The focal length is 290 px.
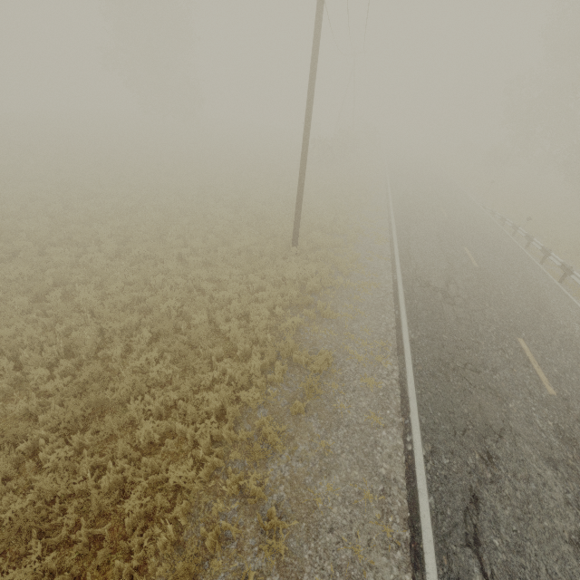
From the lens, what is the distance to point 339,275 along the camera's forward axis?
12164 mm

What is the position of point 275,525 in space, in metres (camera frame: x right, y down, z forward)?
(-0.23, 3.81, 4.70)

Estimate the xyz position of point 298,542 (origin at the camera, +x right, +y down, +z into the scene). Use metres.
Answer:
(0.14, 4.13, 4.75)

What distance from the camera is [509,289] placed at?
39.6 feet

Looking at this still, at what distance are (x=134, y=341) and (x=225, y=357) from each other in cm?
264

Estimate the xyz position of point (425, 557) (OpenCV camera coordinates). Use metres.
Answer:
(2.16, 4.28, 4.63)

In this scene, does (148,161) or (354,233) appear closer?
(354,233)

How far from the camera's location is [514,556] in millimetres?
4695

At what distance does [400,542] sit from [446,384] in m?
3.92

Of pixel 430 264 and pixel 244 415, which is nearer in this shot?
pixel 244 415

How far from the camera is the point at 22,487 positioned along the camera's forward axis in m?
5.11

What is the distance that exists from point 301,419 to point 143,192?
1752 cm

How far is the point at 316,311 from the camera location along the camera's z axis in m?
9.94

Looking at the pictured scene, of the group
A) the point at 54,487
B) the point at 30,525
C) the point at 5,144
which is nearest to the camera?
the point at 30,525

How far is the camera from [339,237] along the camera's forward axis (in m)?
14.3

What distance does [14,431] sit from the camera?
5.44m

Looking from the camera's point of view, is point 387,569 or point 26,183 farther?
point 26,183

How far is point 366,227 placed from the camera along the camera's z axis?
677 inches

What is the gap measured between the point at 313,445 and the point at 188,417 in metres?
2.72

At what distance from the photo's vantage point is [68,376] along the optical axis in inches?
254

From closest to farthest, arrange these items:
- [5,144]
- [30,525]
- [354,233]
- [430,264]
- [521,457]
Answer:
[30,525], [521,457], [430,264], [354,233], [5,144]
